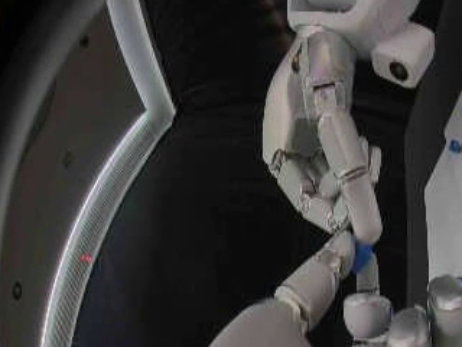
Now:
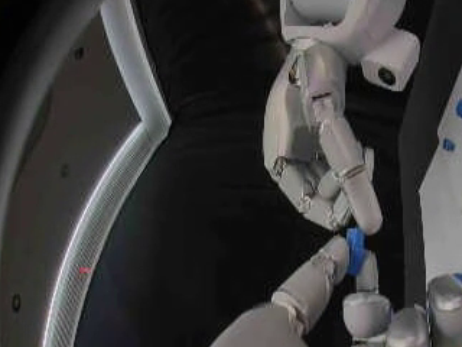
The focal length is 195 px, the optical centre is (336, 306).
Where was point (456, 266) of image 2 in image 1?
[460, 270]
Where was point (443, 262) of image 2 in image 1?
[446, 264]
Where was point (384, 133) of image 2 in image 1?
[390, 131]
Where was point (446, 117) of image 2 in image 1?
[454, 118]
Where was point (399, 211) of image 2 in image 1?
[402, 211]
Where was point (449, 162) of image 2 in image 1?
[456, 164]
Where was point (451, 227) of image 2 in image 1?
[455, 230]
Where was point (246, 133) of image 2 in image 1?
[250, 127]
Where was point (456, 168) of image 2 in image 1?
out of view
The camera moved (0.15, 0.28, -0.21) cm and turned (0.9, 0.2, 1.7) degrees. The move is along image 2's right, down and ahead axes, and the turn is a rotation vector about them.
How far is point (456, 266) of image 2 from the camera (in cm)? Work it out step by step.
In image 1: (460, 270)
Lens distortion: too large to triangulate
Depth ≈ 21.8 cm
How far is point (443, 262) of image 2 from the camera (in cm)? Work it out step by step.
In image 1: (446, 264)
Lens distortion: too large to triangulate
Depth ≈ 25.3 cm
